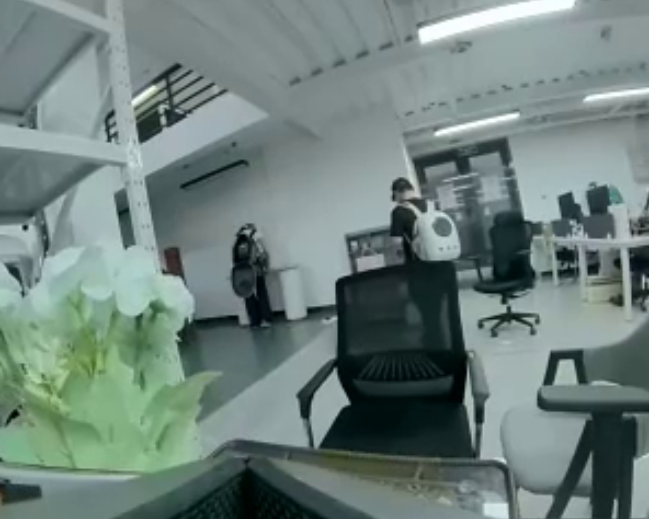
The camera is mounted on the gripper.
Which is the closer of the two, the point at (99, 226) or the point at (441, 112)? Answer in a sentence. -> In the comparison between the point at (99, 226) and the point at (441, 112), the closer to the camera is the point at (99, 226).
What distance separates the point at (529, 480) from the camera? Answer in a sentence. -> In camera coordinates, the point at (529, 480) has a depth of 0.69 m.
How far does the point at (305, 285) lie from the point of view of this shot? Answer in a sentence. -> The point at (305, 285) lies at roughly 4.70 m from the camera.
